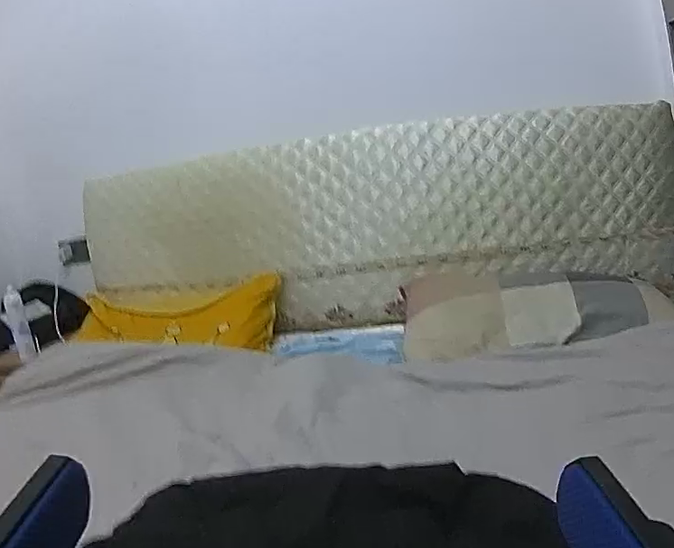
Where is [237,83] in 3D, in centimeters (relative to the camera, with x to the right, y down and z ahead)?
(-28.8, -55.7, 153.9)

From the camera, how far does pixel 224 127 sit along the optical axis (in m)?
1.57

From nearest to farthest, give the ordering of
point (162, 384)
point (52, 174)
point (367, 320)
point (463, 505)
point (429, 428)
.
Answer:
point (463, 505) → point (429, 428) → point (162, 384) → point (367, 320) → point (52, 174)

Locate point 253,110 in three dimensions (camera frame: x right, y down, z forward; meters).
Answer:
(-0.239, -0.473, 1.546)

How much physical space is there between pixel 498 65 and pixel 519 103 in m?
0.12

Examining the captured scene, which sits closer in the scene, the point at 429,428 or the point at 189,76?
the point at 429,428

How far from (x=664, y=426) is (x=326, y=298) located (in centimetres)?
98.1

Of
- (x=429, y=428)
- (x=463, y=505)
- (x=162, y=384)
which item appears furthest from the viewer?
(x=162, y=384)

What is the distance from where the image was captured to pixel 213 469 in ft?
2.76

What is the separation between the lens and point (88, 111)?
5.427 ft

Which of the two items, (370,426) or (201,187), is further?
(201,187)

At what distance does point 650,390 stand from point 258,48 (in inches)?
52.12

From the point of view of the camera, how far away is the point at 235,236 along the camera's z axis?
60.90 inches

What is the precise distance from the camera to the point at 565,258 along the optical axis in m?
1.38

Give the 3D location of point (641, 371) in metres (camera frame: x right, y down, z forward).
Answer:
(0.549, 0.170, 0.882)

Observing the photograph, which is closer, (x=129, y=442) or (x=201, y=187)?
(x=129, y=442)

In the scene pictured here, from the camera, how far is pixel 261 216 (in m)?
1.52

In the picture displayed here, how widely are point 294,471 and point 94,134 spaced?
58.60 inches

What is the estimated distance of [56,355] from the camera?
133.2 cm

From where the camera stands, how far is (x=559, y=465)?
0.71 metres

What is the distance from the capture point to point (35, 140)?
1716 millimetres

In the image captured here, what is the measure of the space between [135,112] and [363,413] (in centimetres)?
120.7

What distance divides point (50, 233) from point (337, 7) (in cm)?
122.8
